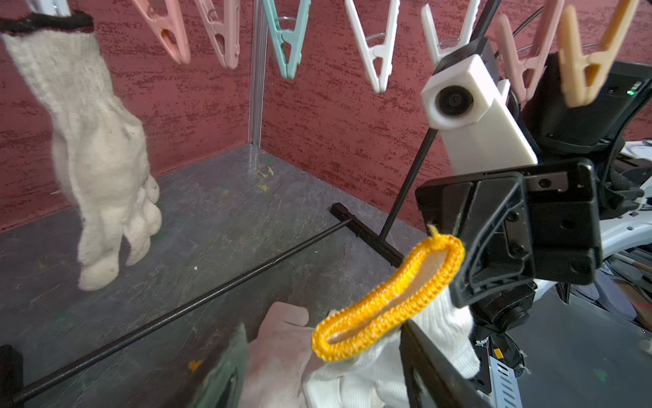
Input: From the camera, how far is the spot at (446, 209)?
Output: Around 15.7 cm.
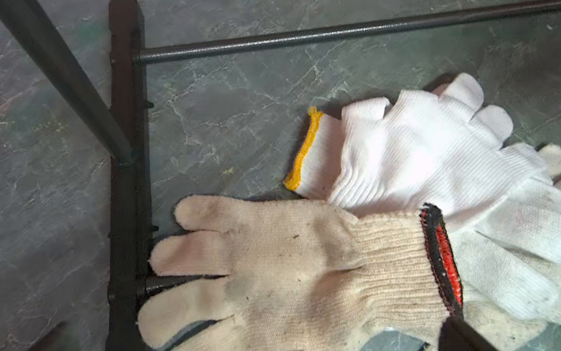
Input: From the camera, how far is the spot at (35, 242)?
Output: Around 27.7 cm.
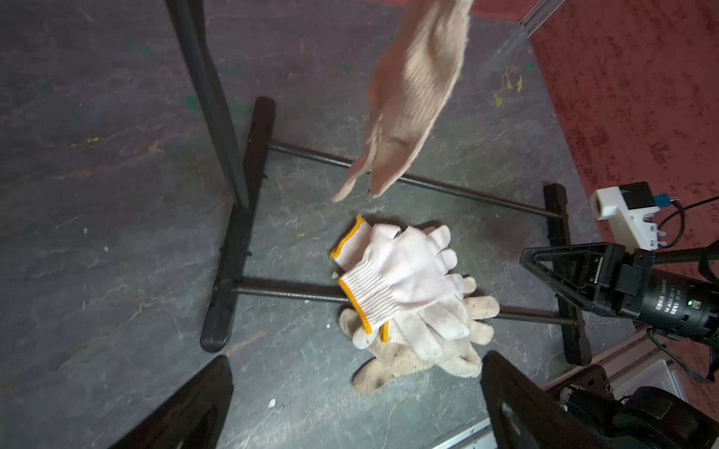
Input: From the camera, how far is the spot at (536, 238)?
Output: Around 49.2 cm.
